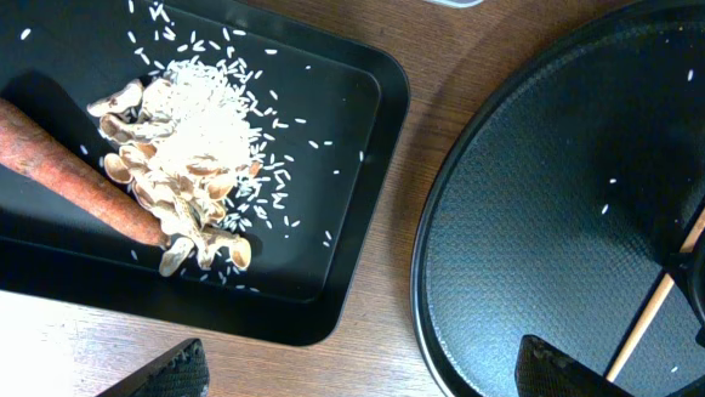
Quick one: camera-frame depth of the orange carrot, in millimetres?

211

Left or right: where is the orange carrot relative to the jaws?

left

